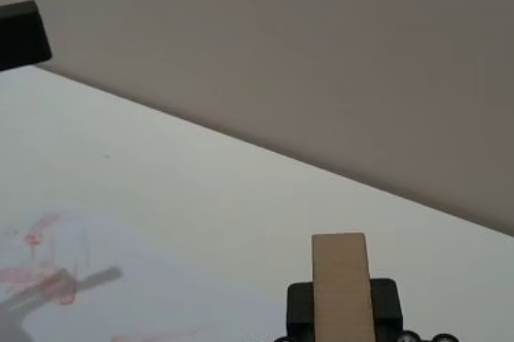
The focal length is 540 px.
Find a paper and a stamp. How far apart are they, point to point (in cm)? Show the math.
Paper: pixel (15, 337), depth ≈ 29.4 cm
Stamp: pixel (343, 309), depth ≈ 15.3 cm
Difference in the image plane ≈ 18.6 cm
Depth difference = 29.4 - 15.3 = 14.1 cm
Straight-line distance = sqrt(difference in the image plane^2 + depth difference^2) = sqrt(18.6^2 + 14.1^2) = 23.3 cm
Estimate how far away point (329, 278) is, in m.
0.159
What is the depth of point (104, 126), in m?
0.504
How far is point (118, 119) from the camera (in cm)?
51.7
